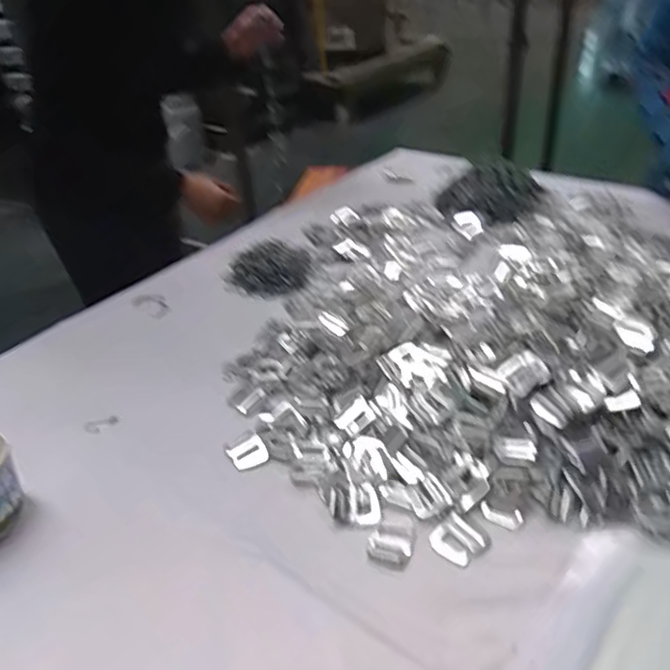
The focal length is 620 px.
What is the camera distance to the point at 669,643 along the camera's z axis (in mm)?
450

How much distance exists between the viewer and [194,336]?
0.888 m

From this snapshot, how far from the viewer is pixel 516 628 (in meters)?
0.466

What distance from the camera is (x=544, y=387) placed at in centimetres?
60.6

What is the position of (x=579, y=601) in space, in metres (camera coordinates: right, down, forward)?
(0.190, 0.207, 0.482)

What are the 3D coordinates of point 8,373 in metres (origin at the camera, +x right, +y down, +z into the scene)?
(-0.435, 0.051, 0.826)

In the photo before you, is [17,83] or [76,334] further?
[17,83]

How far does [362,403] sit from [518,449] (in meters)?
0.164

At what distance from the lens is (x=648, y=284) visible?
70.2 cm

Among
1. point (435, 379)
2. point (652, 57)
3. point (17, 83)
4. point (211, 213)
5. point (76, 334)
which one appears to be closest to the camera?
point (435, 379)

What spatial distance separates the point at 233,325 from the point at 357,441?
0.340m

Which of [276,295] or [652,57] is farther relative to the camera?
[652,57]

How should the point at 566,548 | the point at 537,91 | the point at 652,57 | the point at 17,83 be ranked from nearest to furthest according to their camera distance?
the point at 566,548
the point at 652,57
the point at 17,83
the point at 537,91

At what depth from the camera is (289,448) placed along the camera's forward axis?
635 millimetres

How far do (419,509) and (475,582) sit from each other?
0.264 feet

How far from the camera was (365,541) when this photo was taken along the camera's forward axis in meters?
0.542

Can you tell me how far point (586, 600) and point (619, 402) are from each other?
198 mm

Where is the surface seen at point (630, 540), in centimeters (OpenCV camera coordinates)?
(24.9, 17.3, 52.2)

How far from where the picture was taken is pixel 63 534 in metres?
0.667

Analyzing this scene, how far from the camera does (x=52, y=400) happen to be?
0.841 meters

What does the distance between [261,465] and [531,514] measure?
0.262 m

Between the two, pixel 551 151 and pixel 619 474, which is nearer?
pixel 619 474

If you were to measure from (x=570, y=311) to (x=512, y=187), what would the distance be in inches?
18.70
